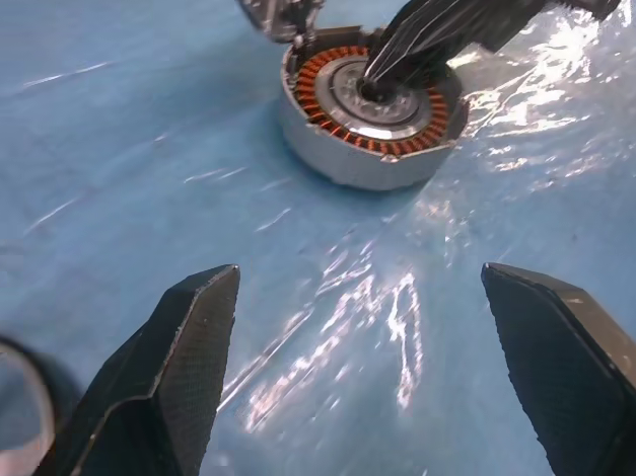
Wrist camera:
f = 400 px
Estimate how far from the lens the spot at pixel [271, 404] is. ~143 mm
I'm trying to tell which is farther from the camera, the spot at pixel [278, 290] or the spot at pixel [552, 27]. the spot at pixel [552, 27]
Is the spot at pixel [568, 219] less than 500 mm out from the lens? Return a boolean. true
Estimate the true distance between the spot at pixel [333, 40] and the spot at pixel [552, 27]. ~231 mm
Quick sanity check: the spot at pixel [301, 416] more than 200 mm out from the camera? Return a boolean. false
